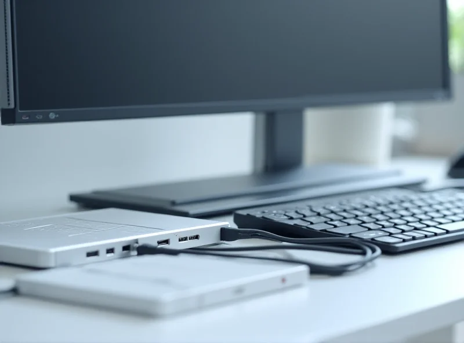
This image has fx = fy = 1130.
Need the camera-distance difference: the coiled black cable near 297,245 minus the white external hard drive near 162,283. I need it in cm.
=> The difference in camera distance, the coiled black cable near 297,245 minus the white external hard drive near 162,283, is 8.5 centimetres.
How far does the cable connector plug near 236,234 lie from the point of view of this shot, in cm?
=> The cable connector plug near 236,234 has a depth from the camera of 67.9 centimetres.
Distance of the cable connector plug near 236,234 relative to the white external hard drive near 162,283, in cm?
=> A straight line from the white external hard drive near 162,283 to the cable connector plug near 236,234 would be 13.1 centimetres long.
Who is nearer to the camera, the spot at 175,230 or the monitor base?
=> Measured from the camera, the closer of the spot at 175,230 and the monitor base is the spot at 175,230.
Between the spot at 243,129 and the spot at 91,75, which is nearer the lens?
=> The spot at 91,75 and the spot at 243,129 differ in depth, and the closer of them is the spot at 91,75.
What's the z-distance of the spot at 22,97 from the camera, in cm?
=> As far as I can tell, the spot at 22,97 is 70.6 centimetres from the camera.
What is the true 3D distance from the coiled black cable near 297,245 to the monitor base near 243,190, in cm?
=> The segment joining the coiled black cable near 297,245 and the monitor base near 243,190 has a length of 18.7 centimetres.
